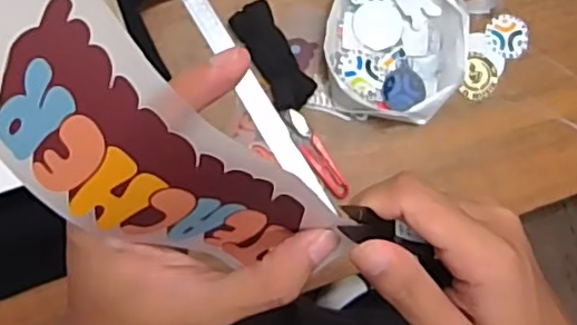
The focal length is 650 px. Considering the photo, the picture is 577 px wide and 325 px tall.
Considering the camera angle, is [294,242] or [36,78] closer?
[36,78]

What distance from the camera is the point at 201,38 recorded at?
0.752 m

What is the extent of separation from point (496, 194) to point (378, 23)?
0.252 meters

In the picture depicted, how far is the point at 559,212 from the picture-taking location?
157.1 centimetres

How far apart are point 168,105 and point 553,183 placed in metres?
0.694

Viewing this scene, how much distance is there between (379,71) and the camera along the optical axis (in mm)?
753

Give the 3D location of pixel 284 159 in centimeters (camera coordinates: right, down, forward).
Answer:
(-0.4, -0.3, 76.1)

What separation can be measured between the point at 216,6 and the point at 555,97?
429 millimetres

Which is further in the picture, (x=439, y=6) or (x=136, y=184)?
(x=439, y=6)

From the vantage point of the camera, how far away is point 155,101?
20.2 cm

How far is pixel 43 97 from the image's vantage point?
0.211m

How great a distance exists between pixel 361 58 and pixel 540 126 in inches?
9.47

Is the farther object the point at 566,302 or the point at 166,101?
the point at 566,302

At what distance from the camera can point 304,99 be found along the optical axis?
75.7 centimetres

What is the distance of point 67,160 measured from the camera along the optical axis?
21.3cm

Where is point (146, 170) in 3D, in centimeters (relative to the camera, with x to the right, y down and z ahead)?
(-4.6, 0.3, 21.2)

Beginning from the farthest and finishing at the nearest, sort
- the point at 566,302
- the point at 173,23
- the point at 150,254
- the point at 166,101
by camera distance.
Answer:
the point at 566,302 > the point at 173,23 > the point at 150,254 > the point at 166,101

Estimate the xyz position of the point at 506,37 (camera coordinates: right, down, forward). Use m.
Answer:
(0.271, -0.156, 0.791)

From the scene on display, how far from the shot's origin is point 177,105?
20.1 centimetres

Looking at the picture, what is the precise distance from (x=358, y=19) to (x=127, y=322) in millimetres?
580

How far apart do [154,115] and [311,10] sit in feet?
1.968

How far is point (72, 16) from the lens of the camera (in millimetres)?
212

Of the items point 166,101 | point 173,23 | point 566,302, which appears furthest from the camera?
point 566,302
